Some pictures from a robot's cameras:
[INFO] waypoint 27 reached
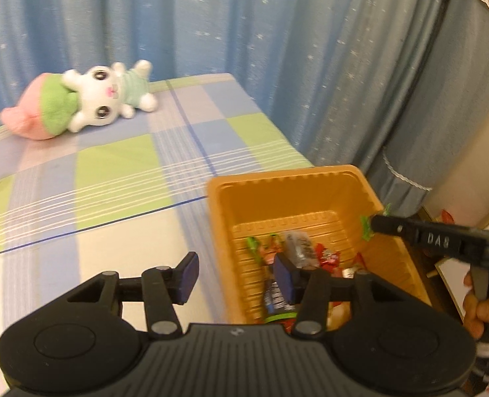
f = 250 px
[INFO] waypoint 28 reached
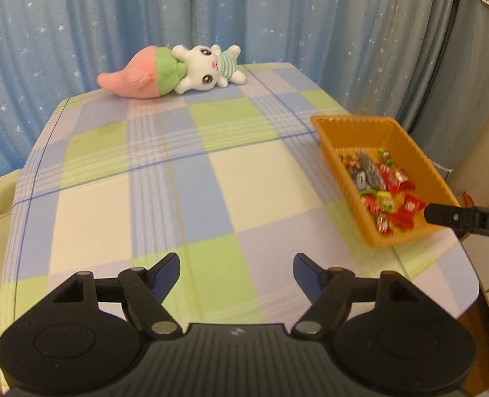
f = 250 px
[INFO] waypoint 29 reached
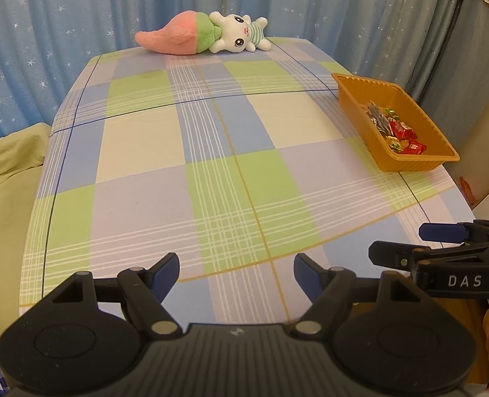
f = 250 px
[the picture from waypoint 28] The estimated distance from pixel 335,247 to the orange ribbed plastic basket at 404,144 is 10.9 in.
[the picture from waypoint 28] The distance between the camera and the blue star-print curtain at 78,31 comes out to 19.6 in.
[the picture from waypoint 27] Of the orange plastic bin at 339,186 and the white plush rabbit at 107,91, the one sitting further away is the white plush rabbit.
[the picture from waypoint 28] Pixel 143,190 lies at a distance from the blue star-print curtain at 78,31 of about 24.5 in.
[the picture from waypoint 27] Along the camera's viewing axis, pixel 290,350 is 2.0 in out.
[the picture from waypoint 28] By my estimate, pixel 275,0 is 23.9 in from the camera.
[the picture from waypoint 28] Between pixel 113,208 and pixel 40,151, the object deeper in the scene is pixel 40,151.
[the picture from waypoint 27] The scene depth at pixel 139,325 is 8.8 in.
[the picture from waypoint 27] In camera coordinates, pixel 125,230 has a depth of 11.7 in.
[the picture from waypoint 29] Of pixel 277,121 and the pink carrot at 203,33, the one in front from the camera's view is pixel 277,121.
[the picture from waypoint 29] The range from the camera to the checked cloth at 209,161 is 14.6 in.
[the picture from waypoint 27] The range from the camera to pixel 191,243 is 11.7 in.
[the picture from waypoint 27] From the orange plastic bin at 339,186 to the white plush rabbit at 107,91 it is 17.0 in.
